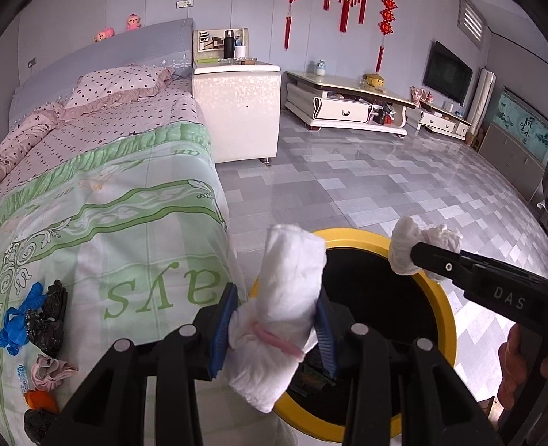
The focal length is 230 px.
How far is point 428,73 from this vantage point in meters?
2.203

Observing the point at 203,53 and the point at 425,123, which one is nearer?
the point at 203,53

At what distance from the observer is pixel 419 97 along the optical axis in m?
2.457

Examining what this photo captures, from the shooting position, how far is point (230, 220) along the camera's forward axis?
995 mm

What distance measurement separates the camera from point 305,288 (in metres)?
0.092

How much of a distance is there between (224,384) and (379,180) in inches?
58.20

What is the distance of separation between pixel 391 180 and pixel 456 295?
895 millimetres

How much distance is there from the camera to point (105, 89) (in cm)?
96.6

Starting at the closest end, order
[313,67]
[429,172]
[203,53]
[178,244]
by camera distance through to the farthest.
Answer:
[178,244]
[203,53]
[429,172]
[313,67]

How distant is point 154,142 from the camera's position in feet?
1.689

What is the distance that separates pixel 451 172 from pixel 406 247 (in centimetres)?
246.5

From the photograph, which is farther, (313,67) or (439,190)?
(313,67)

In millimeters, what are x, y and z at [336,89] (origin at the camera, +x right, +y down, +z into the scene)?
(519, -1123, 1595)

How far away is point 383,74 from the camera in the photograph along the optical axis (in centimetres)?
217.2

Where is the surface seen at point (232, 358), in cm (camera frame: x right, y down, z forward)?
(-1.8, 5.8, 8.3)

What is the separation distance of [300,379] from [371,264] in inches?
9.81

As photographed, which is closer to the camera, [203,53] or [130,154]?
[130,154]

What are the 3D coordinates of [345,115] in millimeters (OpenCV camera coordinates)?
(642, -972, 1787)

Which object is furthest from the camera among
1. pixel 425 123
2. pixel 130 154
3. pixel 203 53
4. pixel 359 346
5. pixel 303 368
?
pixel 425 123

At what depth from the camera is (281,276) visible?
0.299 feet

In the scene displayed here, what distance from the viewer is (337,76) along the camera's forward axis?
2106 millimetres

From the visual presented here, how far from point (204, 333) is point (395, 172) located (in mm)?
1768

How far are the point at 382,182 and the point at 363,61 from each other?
1828mm
